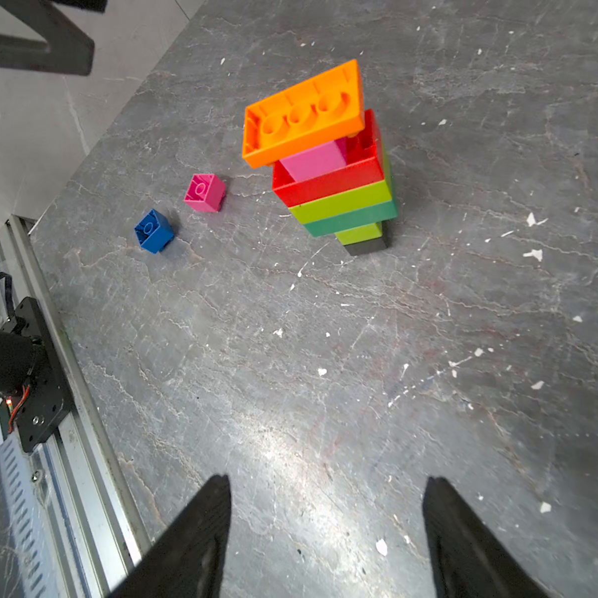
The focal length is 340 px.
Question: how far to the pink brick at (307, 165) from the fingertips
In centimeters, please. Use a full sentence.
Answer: Distance from the claw tips to the pink brick at (307, 165) is estimated at 14.8 centimeters.

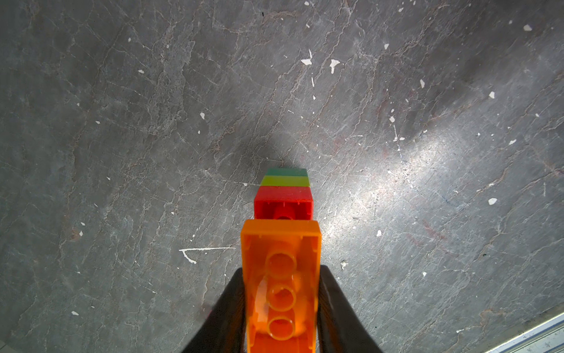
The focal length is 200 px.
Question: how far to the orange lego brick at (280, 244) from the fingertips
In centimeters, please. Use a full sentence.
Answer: Distance from the claw tips to the orange lego brick at (280, 244) is estimated at 2.9 centimeters.

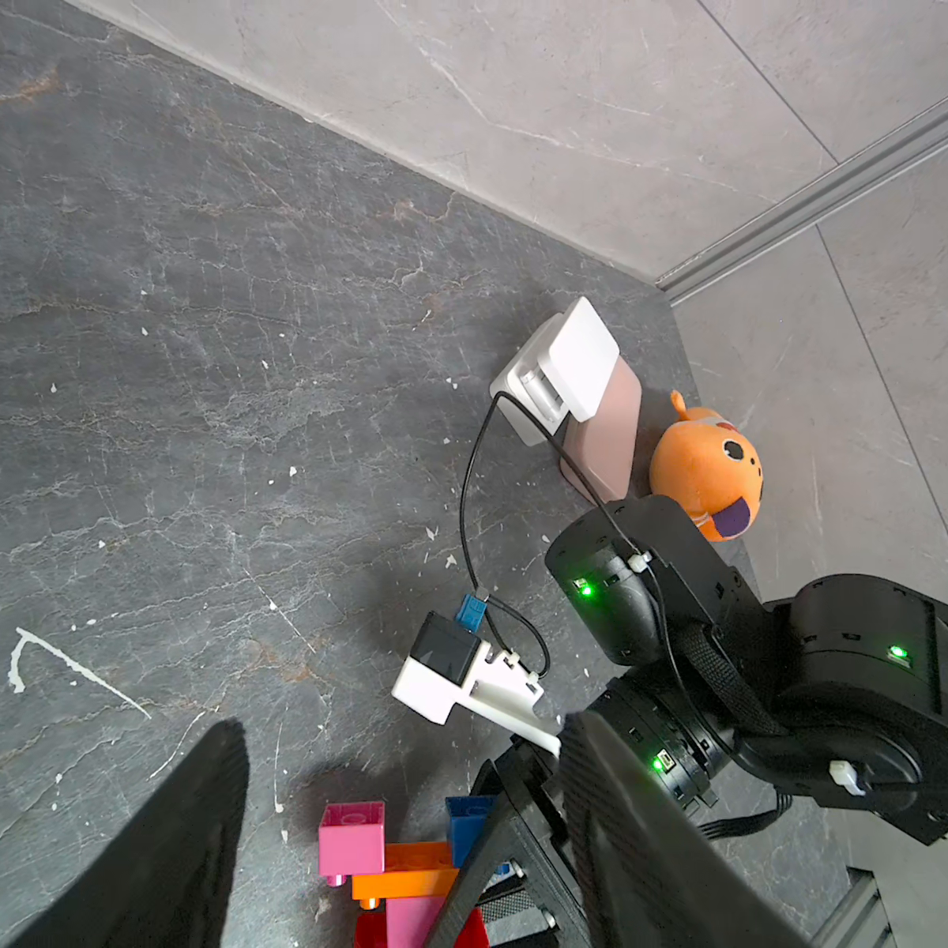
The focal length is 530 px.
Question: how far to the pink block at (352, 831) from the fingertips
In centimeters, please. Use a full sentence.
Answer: Distance from the claw tips to the pink block at (352, 831) is estimated at 18.6 centimeters.

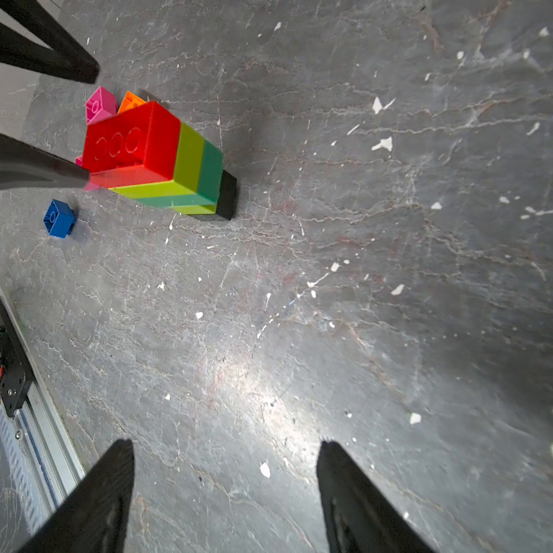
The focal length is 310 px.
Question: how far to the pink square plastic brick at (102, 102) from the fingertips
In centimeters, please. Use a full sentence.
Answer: Distance from the claw tips to the pink square plastic brick at (102, 102) is estimated at 37.0 centimeters.

